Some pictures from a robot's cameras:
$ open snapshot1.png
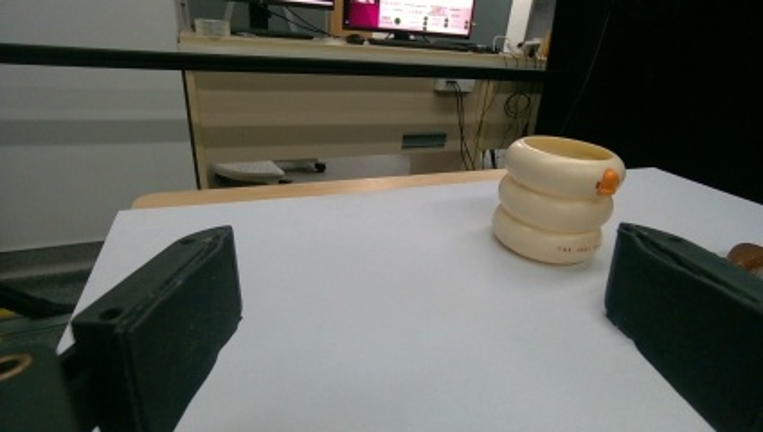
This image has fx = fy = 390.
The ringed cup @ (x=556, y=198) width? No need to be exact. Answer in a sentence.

That'd be about 10 cm.

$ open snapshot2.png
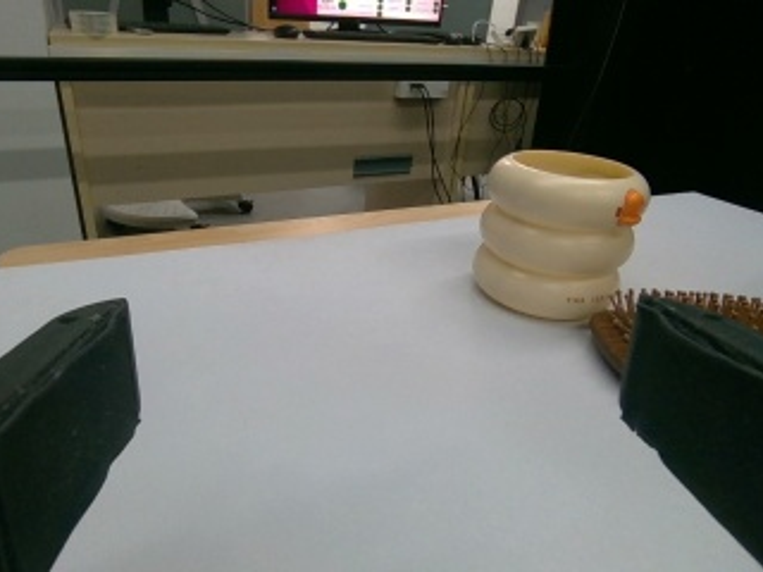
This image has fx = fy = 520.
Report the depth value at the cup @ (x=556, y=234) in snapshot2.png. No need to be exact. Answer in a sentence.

I'd say 33 cm.

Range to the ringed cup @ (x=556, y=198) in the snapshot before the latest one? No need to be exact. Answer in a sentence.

I'd estimate 33 cm.

